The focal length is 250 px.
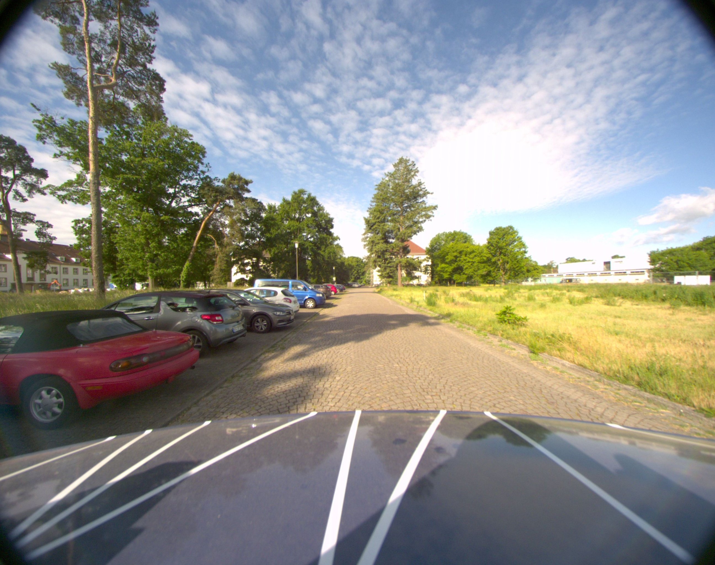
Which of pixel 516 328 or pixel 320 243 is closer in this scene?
pixel 516 328

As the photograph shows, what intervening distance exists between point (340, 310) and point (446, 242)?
6701 cm

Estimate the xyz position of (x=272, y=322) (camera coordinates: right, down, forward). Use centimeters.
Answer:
(-281, 121, 818)

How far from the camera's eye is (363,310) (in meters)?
15.0

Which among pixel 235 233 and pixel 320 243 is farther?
pixel 320 243

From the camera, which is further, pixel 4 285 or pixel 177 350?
pixel 4 285

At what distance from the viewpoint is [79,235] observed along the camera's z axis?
48.8m

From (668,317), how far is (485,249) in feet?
141

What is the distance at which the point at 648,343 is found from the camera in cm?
626

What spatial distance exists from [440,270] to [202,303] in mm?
63023

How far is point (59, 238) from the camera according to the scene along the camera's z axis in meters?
36.9

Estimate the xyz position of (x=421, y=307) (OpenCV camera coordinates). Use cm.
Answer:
(384, 137, 1547)

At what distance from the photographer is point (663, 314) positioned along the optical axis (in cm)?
1091

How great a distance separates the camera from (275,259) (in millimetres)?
54681

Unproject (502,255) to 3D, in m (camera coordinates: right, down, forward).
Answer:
(26.65, -5.57, 46.65)

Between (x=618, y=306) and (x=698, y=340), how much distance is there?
864 cm

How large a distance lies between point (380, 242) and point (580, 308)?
47340mm

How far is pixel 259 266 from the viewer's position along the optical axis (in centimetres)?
5346

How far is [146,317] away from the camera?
5.43m

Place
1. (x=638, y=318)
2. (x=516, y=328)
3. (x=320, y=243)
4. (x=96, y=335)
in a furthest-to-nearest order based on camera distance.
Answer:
(x=320, y=243) > (x=638, y=318) > (x=516, y=328) > (x=96, y=335)

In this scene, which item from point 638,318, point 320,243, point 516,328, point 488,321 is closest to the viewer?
point 516,328

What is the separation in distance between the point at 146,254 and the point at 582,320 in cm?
4699

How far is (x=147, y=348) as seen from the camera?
11.8 feet
